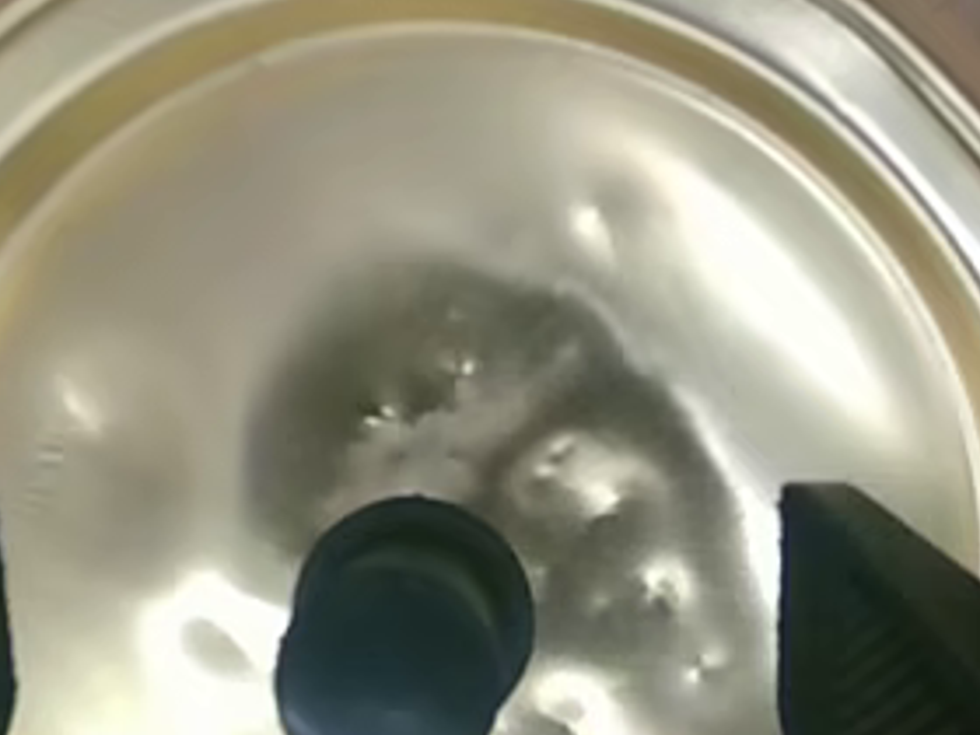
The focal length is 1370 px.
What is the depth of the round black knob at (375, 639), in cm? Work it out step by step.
Real size ≈ 2.4 cm
Edge pixels: (293, 612), (515, 686)
Size in the image = √((515 − 293)² + (686 − 612)²) = 234 px
Distance = focal length × real size ÷ size in the image = 1370 × 2.4 ÷ 234 = 14.1 cm
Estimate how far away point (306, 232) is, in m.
0.166
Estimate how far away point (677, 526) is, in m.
0.164
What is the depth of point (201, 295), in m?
0.167
